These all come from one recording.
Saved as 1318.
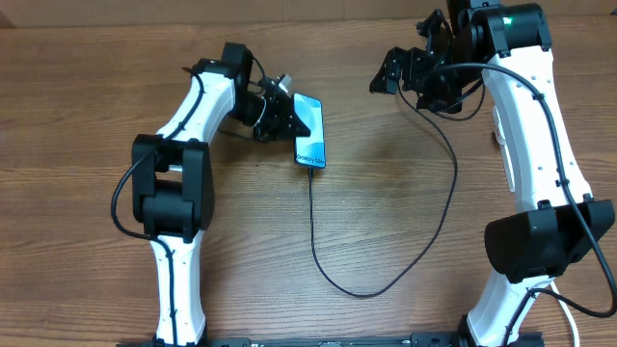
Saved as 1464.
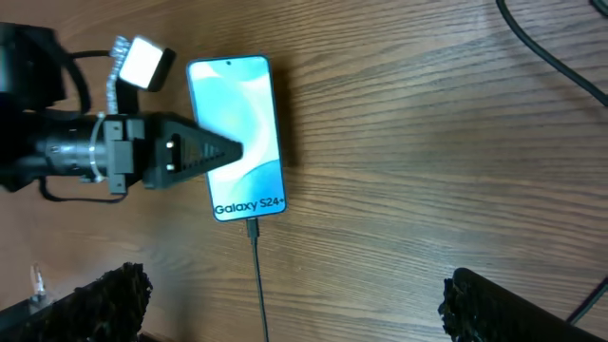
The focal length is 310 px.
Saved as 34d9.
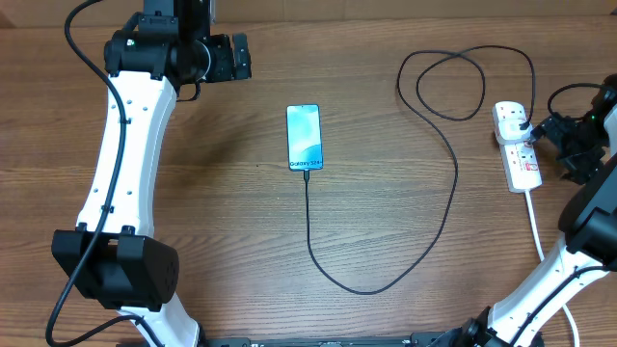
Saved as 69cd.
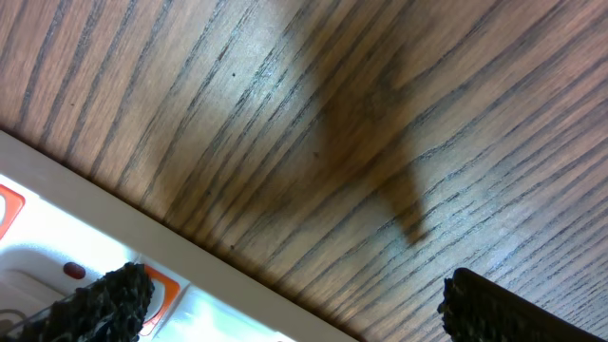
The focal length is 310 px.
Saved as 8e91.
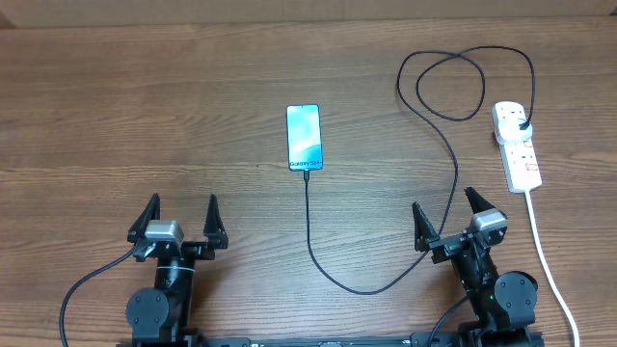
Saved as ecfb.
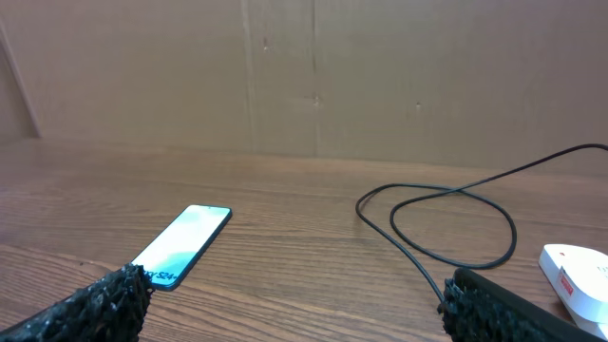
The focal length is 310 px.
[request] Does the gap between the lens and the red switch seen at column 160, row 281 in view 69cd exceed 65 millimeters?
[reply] Yep.
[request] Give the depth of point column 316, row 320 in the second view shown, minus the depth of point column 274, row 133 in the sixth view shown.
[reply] -269 millimeters.
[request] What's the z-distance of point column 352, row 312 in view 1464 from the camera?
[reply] 368 millimeters.
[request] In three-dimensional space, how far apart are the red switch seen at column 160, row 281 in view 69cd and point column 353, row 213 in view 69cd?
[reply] 67 millimeters.
